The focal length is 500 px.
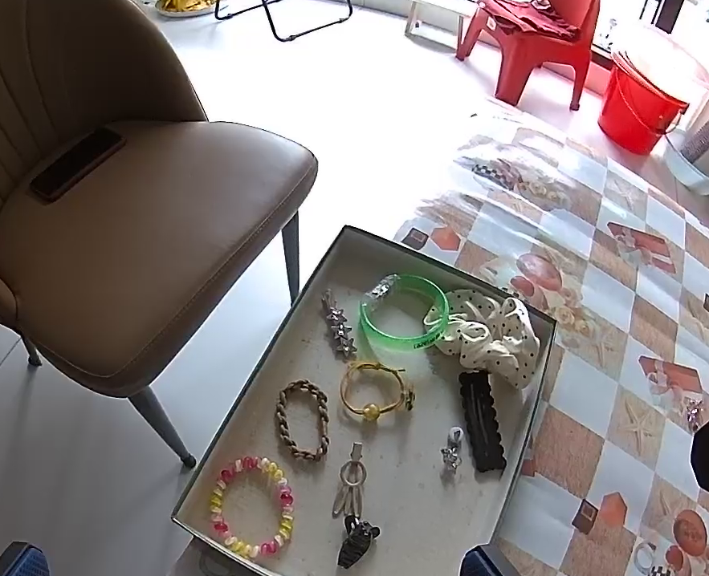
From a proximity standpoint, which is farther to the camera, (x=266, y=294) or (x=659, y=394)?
(x=266, y=294)

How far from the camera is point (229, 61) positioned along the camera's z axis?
1.730m

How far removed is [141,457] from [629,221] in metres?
0.938

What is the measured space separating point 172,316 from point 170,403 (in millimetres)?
465

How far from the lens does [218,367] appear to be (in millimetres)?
1008

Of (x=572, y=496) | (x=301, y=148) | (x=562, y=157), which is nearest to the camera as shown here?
(x=572, y=496)

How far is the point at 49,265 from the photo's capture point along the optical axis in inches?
23.11

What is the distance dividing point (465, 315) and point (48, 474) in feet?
2.917

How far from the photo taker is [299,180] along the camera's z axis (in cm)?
72.7

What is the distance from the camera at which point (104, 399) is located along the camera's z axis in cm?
93.0

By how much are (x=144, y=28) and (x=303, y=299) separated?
579 mm

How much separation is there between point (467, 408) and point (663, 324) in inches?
11.39

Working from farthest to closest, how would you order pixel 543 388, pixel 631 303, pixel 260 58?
pixel 260 58
pixel 631 303
pixel 543 388

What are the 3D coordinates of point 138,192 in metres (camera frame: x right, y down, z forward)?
(-0.304, -0.152, 0.669)

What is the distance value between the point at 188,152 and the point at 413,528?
0.629 metres

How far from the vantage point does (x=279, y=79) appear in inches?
65.47

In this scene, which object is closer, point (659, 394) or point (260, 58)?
point (659, 394)

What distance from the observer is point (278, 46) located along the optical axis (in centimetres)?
181.6

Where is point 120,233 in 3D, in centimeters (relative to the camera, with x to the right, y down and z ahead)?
(-31.0, -8.5, 62.0)

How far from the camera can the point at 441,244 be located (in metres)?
0.498

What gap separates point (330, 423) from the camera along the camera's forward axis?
37.0 centimetres

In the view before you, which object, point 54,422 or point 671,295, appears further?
point 54,422

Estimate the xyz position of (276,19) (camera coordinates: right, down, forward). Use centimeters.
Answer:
(-27.1, -121.1, 195.9)
